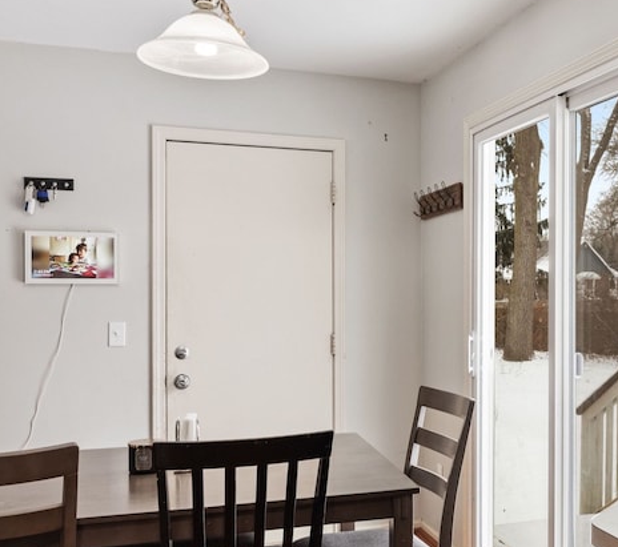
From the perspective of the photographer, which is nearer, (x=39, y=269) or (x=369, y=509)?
(x=369, y=509)

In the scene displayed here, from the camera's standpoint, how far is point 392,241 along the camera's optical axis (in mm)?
3573

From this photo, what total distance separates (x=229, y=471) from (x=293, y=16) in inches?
78.9

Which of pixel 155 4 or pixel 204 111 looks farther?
pixel 204 111

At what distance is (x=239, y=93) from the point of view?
336cm

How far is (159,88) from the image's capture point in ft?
10.7

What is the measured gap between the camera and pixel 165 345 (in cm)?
320

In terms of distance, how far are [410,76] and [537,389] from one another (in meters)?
1.83

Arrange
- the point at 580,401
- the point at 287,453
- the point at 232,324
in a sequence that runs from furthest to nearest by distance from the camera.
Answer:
1. the point at 232,324
2. the point at 580,401
3. the point at 287,453

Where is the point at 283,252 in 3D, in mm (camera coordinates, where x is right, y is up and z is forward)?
(-135, 110, 3385)

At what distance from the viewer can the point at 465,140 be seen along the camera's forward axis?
3.10 meters

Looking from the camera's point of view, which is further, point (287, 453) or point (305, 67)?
point (305, 67)

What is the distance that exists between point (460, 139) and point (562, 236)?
0.96 metres

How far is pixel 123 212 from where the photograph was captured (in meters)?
3.19

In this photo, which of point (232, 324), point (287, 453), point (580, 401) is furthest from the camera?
point (232, 324)

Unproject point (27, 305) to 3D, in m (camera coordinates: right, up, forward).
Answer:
(-1.31, -0.15, 3.05)

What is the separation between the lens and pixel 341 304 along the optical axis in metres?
3.46

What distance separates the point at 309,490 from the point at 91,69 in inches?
93.4

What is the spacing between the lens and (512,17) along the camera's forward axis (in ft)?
8.89

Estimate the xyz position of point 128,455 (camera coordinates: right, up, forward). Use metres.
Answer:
(-0.55, -0.56, 1.98)

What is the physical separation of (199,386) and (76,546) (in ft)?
5.51

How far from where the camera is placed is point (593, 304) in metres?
2.30

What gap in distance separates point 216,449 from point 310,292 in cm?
200
